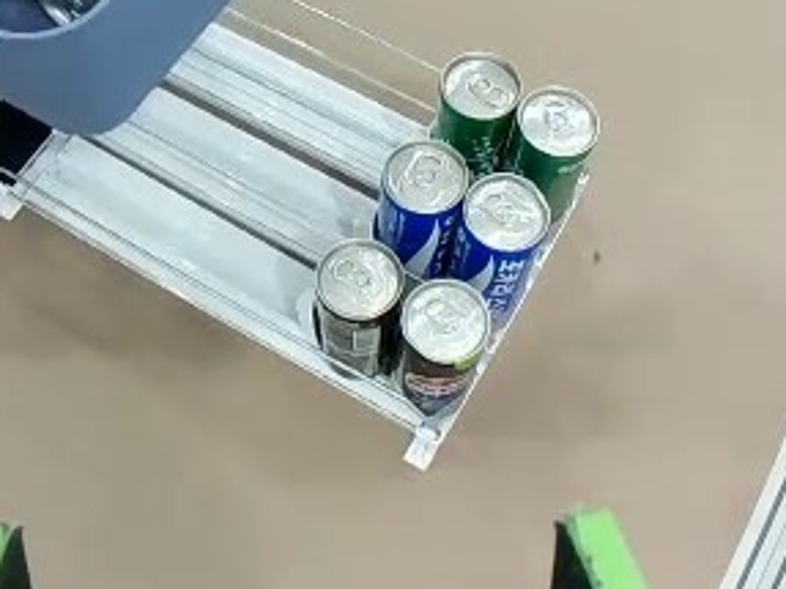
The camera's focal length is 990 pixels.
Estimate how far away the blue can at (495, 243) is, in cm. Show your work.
Physical span ≈ 7.2 cm
Opposite edges: (478, 288), (521, 178)
Apparent span = √((521 - 478)² + (288 - 178)²) = 118 px
Distance = focal length × physical span / apparent span = 990 × 7.2 / 118 = 60.4 cm
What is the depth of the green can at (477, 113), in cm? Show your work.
Physical span ≈ 4.6 cm
Opposite edges: (440, 108), (513, 119)
Apparent span = √((513 - 440)² + (119 - 108)²) = 74 px
Distance = focal length × physical span / apparent span = 990 × 4.6 / 74 = 61.5 cm
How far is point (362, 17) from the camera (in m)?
0.809
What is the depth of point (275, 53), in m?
0.790
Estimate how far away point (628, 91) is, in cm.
77.0
